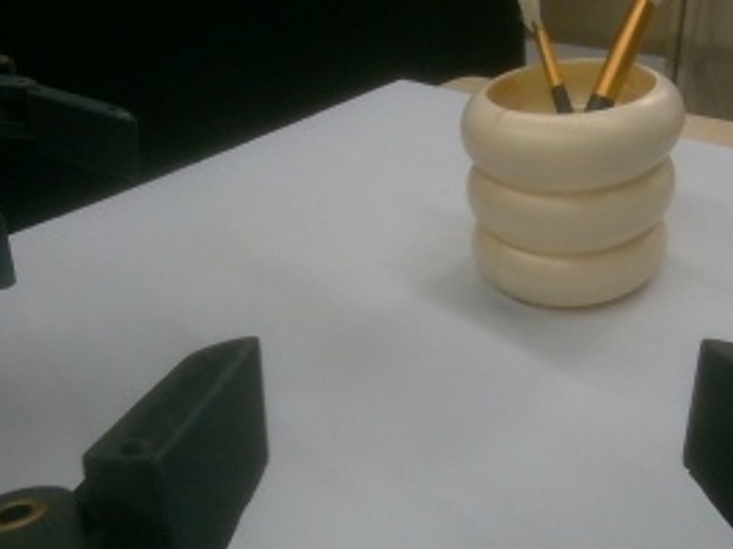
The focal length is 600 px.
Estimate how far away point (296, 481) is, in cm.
24.3
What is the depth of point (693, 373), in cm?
26.0
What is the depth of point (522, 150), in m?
0.26
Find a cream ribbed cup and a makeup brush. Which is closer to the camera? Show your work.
Cream ribbed cup: at (569, 183), depth ~ 25.8 cm
Makeup brush: at (558, 86), depth ~ 30.3 cm
Compare the depths: 25.8 < 30.3
Answer: cream ribbed cup
